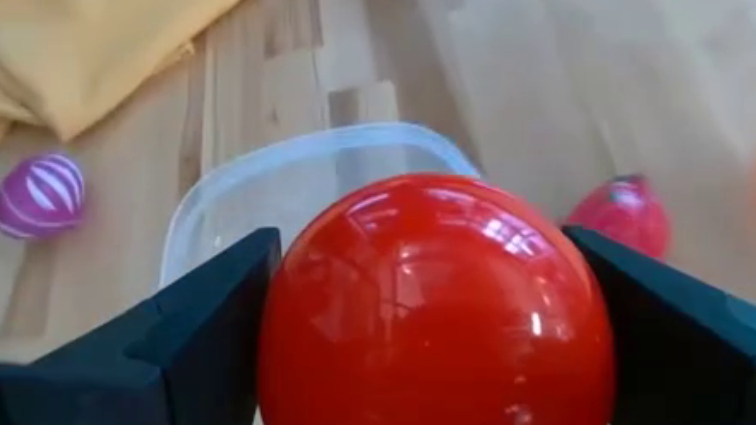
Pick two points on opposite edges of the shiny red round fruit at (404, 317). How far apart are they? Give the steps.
Actual size ≈ 5.0 cm
Opposite edges: (263, 317), (607, 317)
Size in the image = 607 − 263 = 344 px
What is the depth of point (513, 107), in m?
0.341
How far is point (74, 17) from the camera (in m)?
0.405
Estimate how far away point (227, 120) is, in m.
0.372
